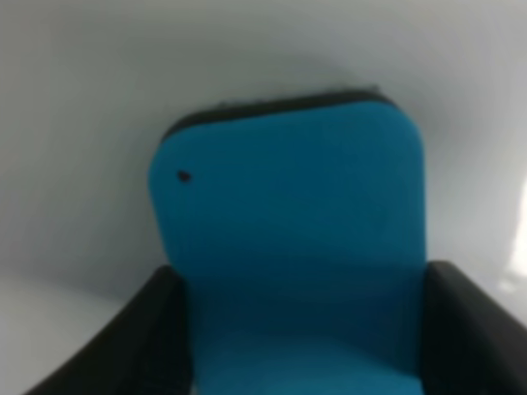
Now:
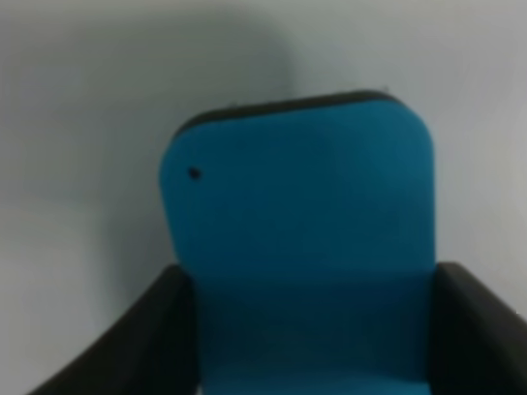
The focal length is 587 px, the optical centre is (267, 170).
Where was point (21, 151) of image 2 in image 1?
out of view
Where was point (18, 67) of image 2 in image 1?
out of view
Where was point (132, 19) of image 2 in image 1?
out of view
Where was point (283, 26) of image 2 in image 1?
out of view
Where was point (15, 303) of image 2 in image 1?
out of view
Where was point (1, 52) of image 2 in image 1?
out of view
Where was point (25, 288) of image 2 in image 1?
out of view
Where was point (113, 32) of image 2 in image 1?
out of view
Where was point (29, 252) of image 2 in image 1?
out of view
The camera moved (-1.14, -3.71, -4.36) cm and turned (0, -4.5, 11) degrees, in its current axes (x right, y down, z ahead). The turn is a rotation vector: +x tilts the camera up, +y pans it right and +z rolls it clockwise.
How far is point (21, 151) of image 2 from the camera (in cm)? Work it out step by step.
Match in image 1: out of view, so can't triangulate
Depth by eye ≈ 14.6 cm
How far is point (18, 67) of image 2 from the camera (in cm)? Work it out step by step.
Match in image 1: out of view, so can't triangulate
Depth by eye ≈ 14.2 cm
